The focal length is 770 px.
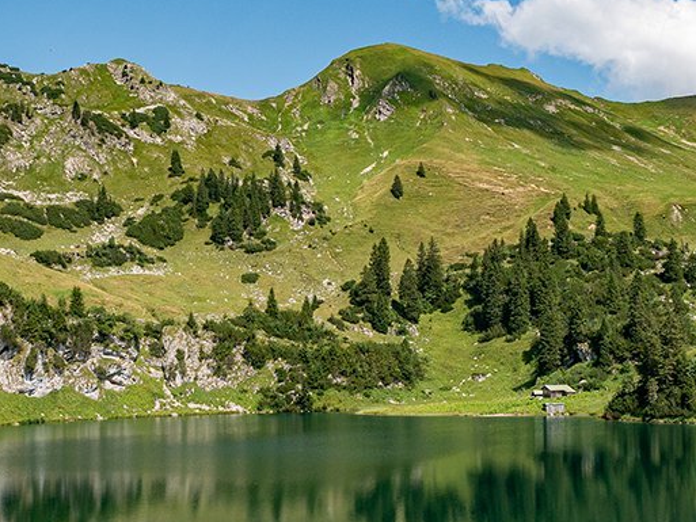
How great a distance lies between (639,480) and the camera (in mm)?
77388

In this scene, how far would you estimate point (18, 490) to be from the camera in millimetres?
71612

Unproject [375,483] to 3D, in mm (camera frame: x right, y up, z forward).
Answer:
(2560, -22422, 76228)

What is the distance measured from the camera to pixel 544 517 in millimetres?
60554

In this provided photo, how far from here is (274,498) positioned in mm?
68460

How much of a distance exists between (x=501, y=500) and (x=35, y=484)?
45.2m

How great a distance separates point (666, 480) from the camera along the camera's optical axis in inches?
3043

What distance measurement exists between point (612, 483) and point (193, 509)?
133 feet

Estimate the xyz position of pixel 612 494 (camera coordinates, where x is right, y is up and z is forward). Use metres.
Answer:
(23.71, -21.30, 70.33)

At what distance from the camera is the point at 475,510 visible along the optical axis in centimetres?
6302

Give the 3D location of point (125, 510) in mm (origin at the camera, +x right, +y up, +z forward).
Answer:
(-19120, -21537, 63985)

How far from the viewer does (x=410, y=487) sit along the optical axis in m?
74.1

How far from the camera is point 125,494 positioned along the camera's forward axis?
233 ft

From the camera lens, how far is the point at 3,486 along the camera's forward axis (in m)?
73.2
